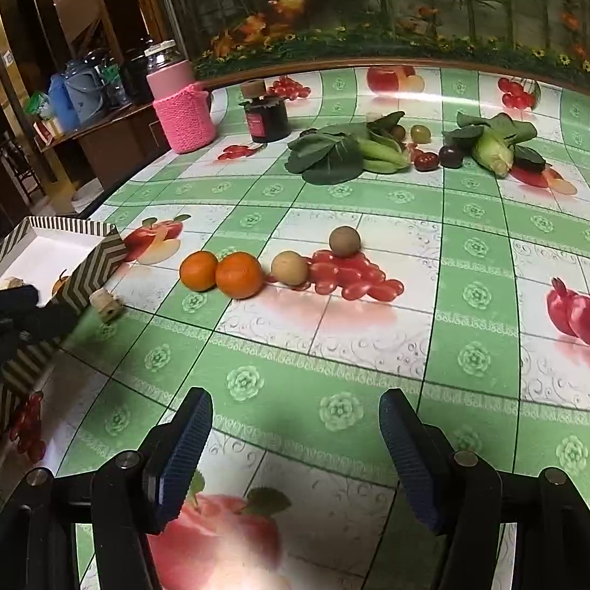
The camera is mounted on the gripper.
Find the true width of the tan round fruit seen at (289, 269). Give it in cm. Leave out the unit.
2.5
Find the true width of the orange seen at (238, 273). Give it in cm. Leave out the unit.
3.3
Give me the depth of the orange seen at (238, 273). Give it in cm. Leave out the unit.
21.5
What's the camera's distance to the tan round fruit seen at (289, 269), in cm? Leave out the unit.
21.4
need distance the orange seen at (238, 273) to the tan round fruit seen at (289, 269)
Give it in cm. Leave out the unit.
3.4
